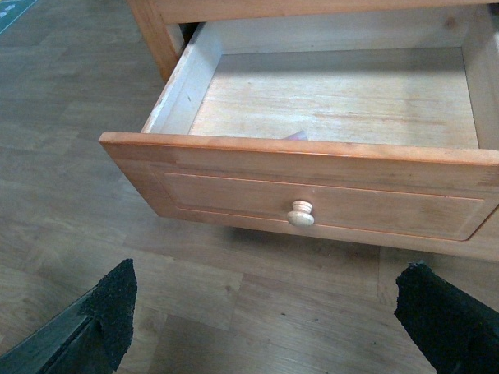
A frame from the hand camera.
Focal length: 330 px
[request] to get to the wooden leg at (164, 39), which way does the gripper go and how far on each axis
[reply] 3.9 inches to the left, 1.5 inches up and 14.5 inches forward.
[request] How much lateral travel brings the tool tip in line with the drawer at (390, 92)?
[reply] 7.0 inches to the right.
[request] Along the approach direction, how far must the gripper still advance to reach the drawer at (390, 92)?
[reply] 13.1 inches.
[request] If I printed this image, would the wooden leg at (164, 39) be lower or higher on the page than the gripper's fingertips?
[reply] Higher.
